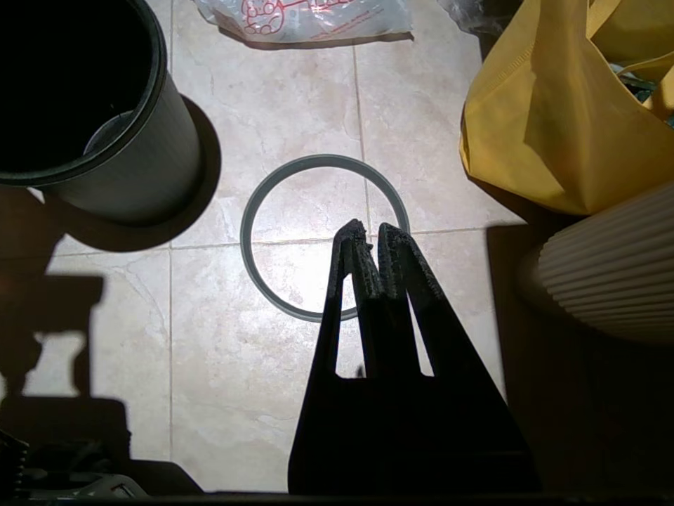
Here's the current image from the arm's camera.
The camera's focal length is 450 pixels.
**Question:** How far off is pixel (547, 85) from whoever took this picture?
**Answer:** 536mm

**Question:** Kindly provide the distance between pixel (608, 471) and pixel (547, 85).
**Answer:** 533mm

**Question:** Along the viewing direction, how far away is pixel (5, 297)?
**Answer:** 673mm

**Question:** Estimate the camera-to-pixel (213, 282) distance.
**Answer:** 678mm

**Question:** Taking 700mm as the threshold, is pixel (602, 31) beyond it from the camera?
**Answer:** no

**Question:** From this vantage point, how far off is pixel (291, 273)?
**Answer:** 682mm

